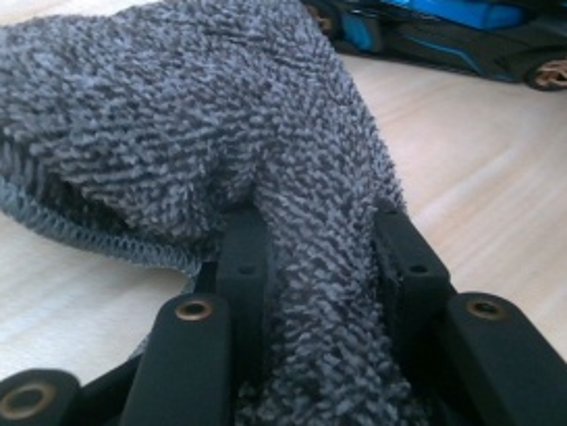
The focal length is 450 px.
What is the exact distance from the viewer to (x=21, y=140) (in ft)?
0.235

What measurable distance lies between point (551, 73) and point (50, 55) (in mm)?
151

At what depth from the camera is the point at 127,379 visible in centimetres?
6.6

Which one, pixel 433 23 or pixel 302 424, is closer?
pixel 302 424

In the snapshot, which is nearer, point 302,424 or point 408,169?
point 302,424

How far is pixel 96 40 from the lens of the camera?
3.29 inches

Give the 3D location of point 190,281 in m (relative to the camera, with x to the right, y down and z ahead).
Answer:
(-0.021, 0.015, 0.099)

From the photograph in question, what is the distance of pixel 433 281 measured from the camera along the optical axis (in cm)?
7.2

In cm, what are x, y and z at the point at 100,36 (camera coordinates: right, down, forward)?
(-3.5, -3.4, 8.5)

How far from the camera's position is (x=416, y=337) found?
0.075 metres

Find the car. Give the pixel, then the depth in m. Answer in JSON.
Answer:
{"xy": [453, 13], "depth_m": 0.135}

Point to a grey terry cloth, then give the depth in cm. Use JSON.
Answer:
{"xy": [173, 125], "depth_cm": 7.9}

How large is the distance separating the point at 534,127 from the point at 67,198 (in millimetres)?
149

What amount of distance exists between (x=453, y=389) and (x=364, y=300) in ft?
0.063

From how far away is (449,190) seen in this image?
0.465 feet

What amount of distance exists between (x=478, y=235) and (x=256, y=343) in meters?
0.093

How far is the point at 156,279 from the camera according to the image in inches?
4.46

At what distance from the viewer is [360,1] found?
130 millimetres
